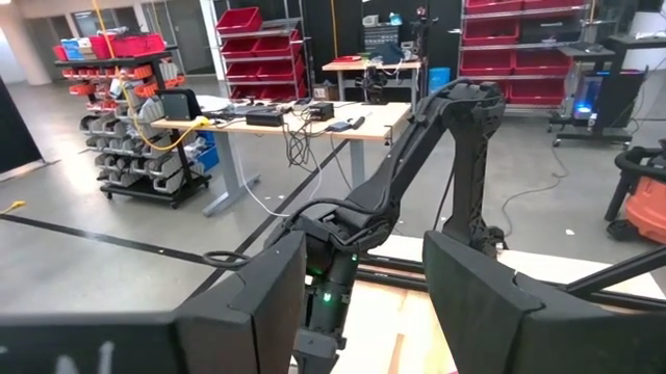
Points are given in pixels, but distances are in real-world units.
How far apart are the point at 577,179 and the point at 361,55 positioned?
10.270 feet

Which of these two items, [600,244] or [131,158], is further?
[131,158]

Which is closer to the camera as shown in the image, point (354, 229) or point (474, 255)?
point (474, 255)

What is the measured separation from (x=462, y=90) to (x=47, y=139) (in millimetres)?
6334

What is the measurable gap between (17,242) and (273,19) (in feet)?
13.651

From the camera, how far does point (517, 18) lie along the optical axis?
377.7 cm

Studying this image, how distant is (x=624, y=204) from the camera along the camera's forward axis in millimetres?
2299

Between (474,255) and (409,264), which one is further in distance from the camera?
(409,264)

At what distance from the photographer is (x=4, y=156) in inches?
146.23

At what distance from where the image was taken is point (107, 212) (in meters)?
3.116

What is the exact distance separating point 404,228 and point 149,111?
2194 mm

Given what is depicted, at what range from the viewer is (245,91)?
5.363 meters

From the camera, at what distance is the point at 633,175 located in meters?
2.023

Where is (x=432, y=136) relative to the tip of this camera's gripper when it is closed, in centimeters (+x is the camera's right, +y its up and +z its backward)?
(12.1, 9.2, -34.9)

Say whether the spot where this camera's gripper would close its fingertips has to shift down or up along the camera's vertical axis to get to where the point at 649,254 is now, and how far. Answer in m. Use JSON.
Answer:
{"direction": "down", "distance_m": 0.083}

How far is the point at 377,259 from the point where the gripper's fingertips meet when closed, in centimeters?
70.1

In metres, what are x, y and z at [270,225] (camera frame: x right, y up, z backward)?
(-0.527, -0.289, -2.705)

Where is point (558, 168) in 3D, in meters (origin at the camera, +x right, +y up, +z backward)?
(2.092, 0.199, -3.137)

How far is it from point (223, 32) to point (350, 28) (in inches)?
78.21

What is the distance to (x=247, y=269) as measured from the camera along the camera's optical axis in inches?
3.03

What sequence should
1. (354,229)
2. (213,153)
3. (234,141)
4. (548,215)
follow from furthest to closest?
(213,153), (234,141), (548,215), (354,229)

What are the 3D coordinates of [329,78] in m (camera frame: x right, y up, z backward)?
(-0.096, 1.675, -5.044)

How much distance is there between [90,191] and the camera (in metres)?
3.525

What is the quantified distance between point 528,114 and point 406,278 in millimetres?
4385

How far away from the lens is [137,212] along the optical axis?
307.0 cm

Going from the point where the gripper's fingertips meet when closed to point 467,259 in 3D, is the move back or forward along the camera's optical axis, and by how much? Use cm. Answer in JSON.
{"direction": "back", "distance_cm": 2.6}

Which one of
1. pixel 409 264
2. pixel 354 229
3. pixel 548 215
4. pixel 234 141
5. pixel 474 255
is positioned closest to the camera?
pixel 474 255
